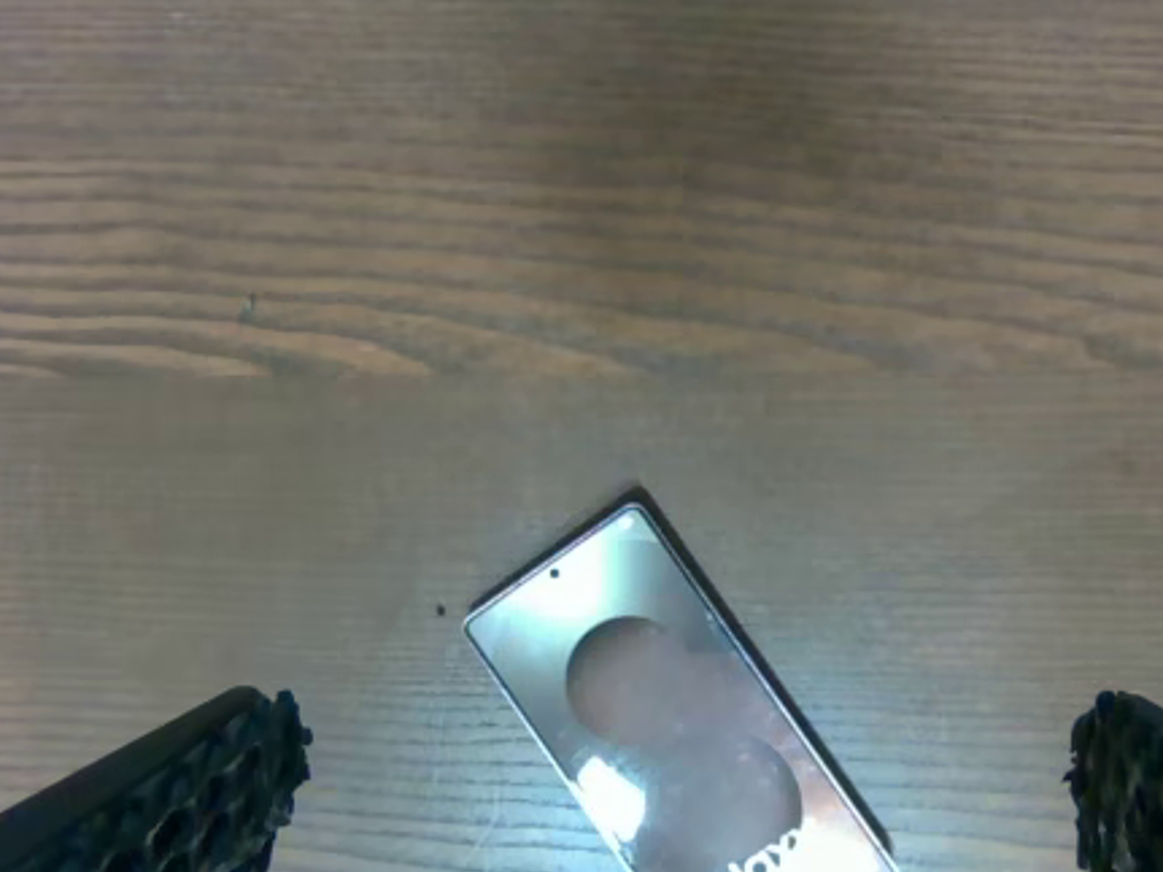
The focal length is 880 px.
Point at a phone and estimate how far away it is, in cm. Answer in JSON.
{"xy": [711, 792], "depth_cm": 30.5}
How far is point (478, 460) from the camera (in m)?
0.32
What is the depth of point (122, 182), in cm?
31.8
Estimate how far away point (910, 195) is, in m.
0.32
